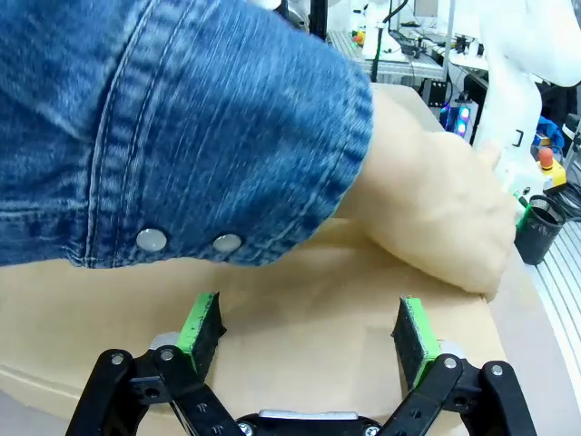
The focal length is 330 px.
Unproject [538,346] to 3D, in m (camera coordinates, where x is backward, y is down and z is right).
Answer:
(-0.232, 0.117, 0.235)

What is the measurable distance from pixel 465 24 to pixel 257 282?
1.743 metres

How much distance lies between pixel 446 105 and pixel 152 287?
6.398ft

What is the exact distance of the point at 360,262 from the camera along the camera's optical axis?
0.181 meters

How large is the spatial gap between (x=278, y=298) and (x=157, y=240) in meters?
0.072

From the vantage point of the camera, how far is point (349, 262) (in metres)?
0.182

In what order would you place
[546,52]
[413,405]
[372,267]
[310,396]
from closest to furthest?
[413,405] → [310,396] → [372,267] → [546,52]

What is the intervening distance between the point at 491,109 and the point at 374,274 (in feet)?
1.703

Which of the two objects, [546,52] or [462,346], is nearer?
[462,346]

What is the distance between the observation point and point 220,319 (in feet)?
0.451

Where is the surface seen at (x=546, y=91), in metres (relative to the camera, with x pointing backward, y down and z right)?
(-1.431, -0.789, 1.532)

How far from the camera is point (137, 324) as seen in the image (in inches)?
5.57

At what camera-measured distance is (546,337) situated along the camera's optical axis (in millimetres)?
237

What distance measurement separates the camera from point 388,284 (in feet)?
0.554

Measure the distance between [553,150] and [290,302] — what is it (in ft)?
6.577

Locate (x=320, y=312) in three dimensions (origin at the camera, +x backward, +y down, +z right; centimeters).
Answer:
(-14.6, 4.1, 1.4)

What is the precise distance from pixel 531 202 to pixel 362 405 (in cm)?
56.2

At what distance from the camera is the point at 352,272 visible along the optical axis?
0.578ft

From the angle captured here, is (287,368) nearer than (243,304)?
Yes

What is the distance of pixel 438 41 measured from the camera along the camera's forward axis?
5.296 feet

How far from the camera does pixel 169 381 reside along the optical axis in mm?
82

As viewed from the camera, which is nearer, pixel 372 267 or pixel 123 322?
pixel 123 322

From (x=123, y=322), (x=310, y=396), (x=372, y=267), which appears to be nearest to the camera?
(x=310, y=396)
